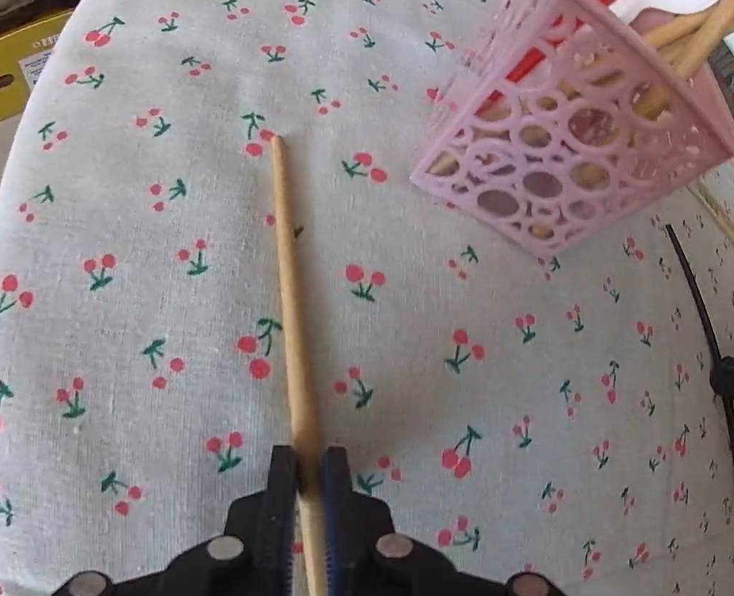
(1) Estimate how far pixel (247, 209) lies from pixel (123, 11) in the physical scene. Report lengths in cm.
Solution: 11.9 centimetres
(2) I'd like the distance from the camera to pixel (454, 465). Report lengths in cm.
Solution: 13.8 centimetres
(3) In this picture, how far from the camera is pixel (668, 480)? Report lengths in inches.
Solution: 7.0 inches
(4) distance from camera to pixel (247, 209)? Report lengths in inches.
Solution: 5.4 inches
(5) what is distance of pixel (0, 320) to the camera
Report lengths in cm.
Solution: 10.1 centimetres
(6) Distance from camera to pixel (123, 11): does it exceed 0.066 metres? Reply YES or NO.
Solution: YES
